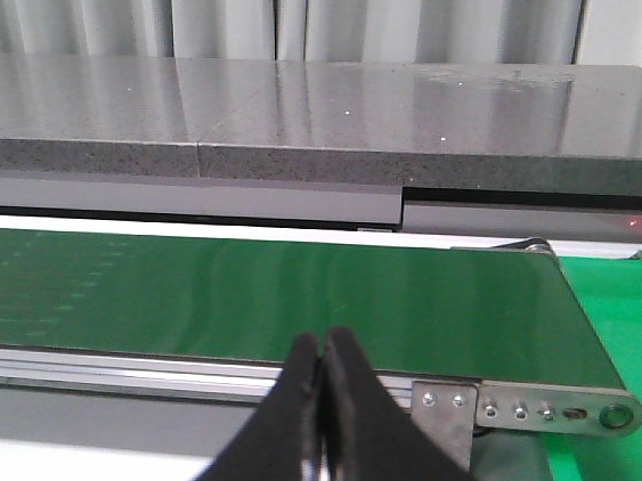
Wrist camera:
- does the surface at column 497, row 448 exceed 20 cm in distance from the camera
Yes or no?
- yes
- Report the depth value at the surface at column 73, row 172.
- The surface at column 73, row 172 sits about 62.5 cm away.
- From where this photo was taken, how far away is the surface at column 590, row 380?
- It's about 29.8 cm away.
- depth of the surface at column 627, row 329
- I'd estimate 45.4 cm.
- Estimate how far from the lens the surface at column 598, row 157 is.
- Approximately 55.1 cm.
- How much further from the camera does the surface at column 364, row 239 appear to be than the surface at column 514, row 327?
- Depth difference is 26.3 cm.
